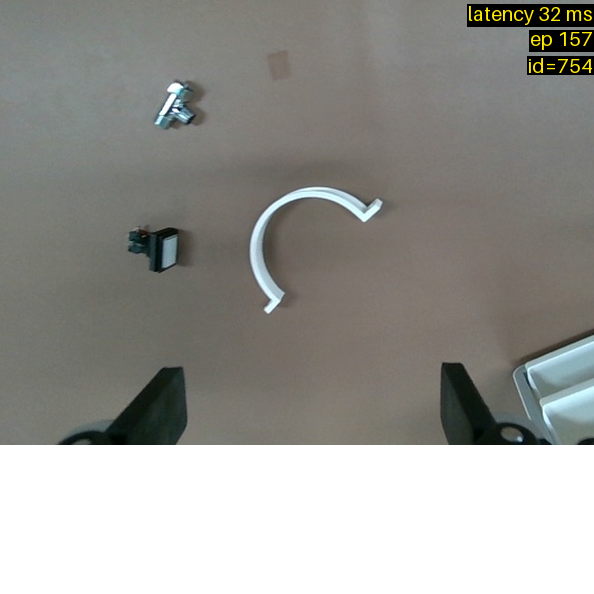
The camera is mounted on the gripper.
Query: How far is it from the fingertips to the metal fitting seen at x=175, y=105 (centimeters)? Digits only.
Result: 41.9
